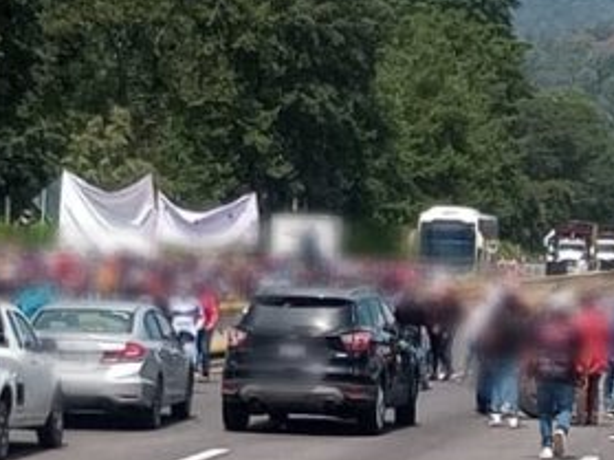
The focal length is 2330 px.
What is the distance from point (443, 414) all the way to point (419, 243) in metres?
43.2

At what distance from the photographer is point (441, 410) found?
33897 millimetres

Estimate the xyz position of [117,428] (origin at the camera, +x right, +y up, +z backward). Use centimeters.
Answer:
(-230, -241, -2838)

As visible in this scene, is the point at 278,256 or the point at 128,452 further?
the point at 278,256

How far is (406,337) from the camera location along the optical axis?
101 feet

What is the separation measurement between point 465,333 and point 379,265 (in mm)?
17087

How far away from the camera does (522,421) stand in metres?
31.1

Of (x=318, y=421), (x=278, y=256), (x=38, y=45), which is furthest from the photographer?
(x=38, y=45)

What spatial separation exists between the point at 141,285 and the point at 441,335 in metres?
6.16

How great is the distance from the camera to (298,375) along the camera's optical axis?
27.2m

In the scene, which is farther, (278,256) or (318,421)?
(278,256)

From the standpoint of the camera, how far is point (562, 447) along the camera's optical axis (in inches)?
1005

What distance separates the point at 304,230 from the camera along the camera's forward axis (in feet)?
198

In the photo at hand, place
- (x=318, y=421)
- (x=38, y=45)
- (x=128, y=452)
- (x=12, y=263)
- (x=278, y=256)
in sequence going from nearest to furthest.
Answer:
(x=128, y=452)
(x=318, y=421)
(x=12, y=263)
(x=278, y=256)
(x=38, y=45)

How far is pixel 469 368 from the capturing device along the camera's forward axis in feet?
139

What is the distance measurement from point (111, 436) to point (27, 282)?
15161mm

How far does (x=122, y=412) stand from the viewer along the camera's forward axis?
2809 cm

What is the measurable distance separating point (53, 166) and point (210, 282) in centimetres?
3695

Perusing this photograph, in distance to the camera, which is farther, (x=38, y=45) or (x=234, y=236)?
(x=38, y=45)

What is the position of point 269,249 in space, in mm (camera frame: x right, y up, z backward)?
(-1003, -533, -62556)

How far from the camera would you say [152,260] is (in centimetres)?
3950

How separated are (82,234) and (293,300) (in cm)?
1142

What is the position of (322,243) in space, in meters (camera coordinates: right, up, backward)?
(0.40, -0.34, -60.48)
